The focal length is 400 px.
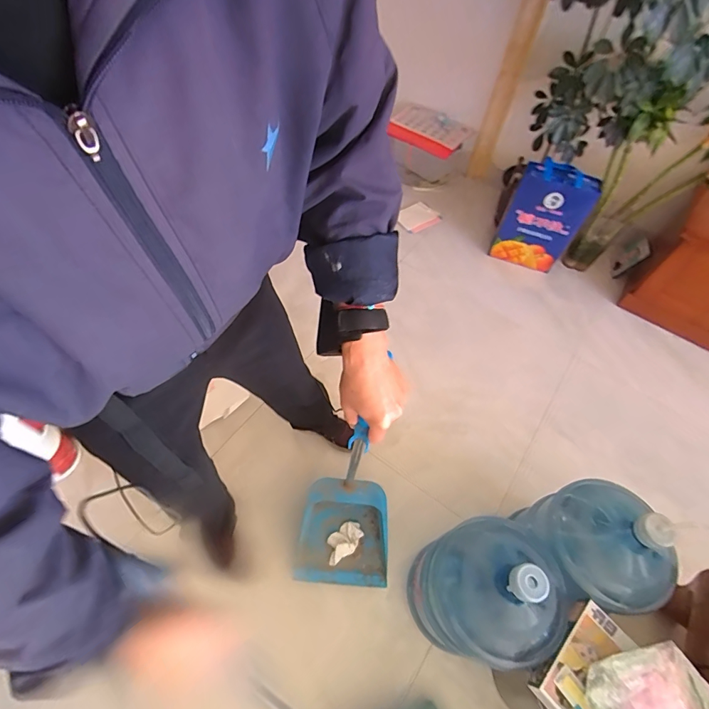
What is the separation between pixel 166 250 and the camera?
23.1cm

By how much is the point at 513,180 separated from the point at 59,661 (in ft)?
6.234

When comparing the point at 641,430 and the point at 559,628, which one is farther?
the point at 641,430

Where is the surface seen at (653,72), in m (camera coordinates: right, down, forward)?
(0.830, -0.784, 1.108)

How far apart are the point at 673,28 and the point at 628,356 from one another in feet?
3.163

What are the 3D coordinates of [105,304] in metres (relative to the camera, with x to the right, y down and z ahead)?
(-0.138, -0.028, 0.221)

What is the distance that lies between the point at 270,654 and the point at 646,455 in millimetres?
1229

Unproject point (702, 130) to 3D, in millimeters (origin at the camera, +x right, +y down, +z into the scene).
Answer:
(1142, -735, 1309)

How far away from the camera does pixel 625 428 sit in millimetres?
1299

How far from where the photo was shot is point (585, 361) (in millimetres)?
1433

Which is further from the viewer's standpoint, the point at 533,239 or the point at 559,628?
the point at 533,239

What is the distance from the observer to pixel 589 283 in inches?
64.43

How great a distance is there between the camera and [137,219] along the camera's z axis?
209 millimetres

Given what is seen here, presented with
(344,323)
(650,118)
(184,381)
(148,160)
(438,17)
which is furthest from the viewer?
(438,17)

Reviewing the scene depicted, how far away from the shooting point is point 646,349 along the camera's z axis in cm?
146.5

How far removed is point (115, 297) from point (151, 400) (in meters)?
0.333

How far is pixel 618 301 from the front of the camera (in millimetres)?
1587

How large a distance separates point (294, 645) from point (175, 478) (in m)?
0.715

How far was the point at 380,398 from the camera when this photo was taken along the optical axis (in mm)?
447

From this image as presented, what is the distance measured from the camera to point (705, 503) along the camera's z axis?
1.150 m

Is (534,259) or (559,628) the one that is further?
(534,259)

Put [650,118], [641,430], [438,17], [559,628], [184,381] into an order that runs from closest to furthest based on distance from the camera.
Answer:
[184,381] < [559,628] < [650,118] < [641,430] < [438,17]

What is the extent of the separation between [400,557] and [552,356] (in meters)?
0.879
